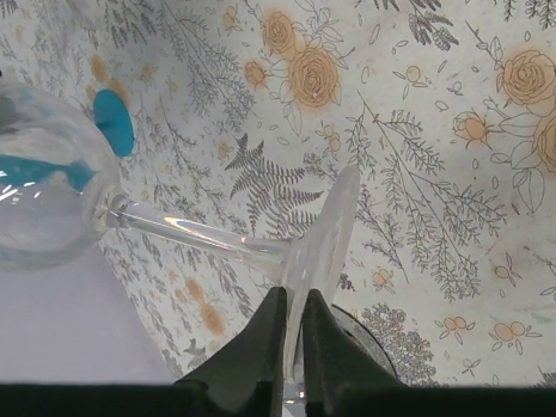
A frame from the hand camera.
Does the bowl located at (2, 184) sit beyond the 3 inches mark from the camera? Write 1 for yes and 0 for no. 1
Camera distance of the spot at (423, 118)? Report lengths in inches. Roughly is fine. 11 inches.
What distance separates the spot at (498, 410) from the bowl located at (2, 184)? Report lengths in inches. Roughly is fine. 6 inches.
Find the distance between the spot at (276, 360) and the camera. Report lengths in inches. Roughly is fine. 4 inches.
